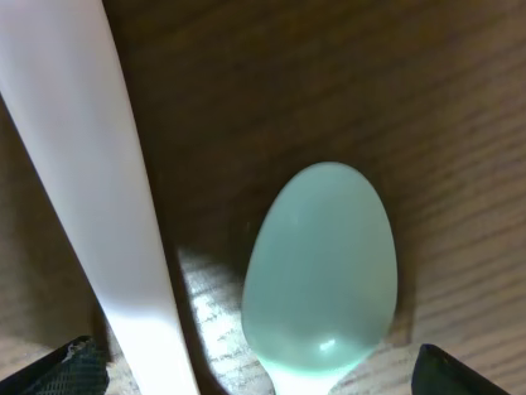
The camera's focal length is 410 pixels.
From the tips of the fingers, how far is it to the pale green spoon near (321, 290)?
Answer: That's about 0.027 metres.
